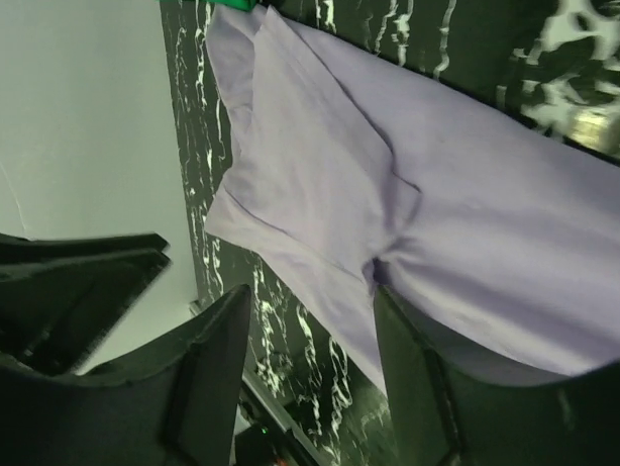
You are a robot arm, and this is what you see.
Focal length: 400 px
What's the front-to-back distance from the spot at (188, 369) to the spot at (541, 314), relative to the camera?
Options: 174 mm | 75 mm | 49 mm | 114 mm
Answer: 114 mm
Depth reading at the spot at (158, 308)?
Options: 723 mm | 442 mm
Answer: 723 mm
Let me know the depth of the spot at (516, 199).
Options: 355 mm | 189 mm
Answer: 189 mm
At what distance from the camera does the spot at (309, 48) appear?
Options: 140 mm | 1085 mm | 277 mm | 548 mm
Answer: 277 mm
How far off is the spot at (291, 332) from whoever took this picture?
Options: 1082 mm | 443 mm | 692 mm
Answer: 443 mm
